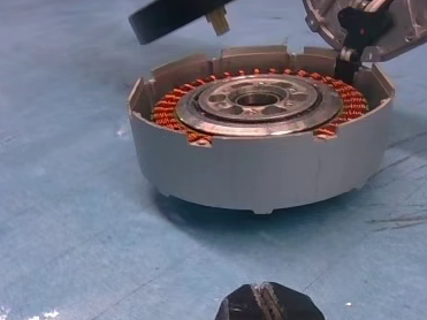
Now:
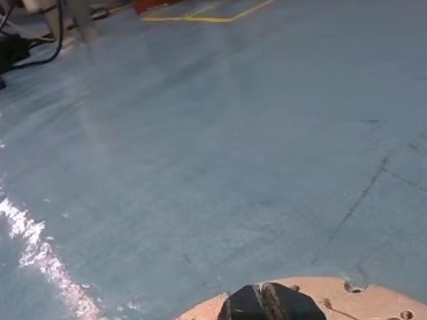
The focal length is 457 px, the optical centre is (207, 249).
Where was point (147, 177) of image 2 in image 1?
[77, 48]
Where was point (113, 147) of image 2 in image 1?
[36, 30]
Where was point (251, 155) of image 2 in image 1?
[175, 38]
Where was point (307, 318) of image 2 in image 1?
on the gripper
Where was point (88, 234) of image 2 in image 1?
[23, 80]
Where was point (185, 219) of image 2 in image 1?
[120, 70]
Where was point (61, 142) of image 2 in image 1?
out of view
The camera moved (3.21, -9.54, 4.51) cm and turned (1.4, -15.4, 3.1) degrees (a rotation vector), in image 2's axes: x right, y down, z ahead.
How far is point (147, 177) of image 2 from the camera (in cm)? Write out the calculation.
Same point in image 1: (77, 48)
Lens distortion: small
Without the rotation = (77, 48) rotated by (-1.4, 15.4, -3.1) degrees = (194, 73)
Disparity in y = 73 − 177 = -104 px
Pixels from centre = 73 − 249 = -176 px
Depth = (focal length × move down − pixels from centre × move ahead) / disparity = (457 × (-9.54) − (-176) × 4.51) / (-104) = (-4359.78 − (-793.76)) / (-104) = -3566.02 / (-104) = 34.3 cm
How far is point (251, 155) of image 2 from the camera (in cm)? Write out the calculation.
Same point in image 1: (175, 38)
Lens distortion: small
Without the rotation = (175, 38) rotated by (-1.4, 15.4, -3.1) degrees = (287, 47)
Disparity in y = 47 − 155 = -108 px
Pixels from centre = 47 − 249 = -202 px
Depth = (focal length × move down − pixels from centre × move ahead) / disparity = (457 × (-9.54) − (-202) × 4.51) / (-108) = (-4359.78 − (-911.02)) / (-108) = -3448.76 / (-108) = 31.9 cm
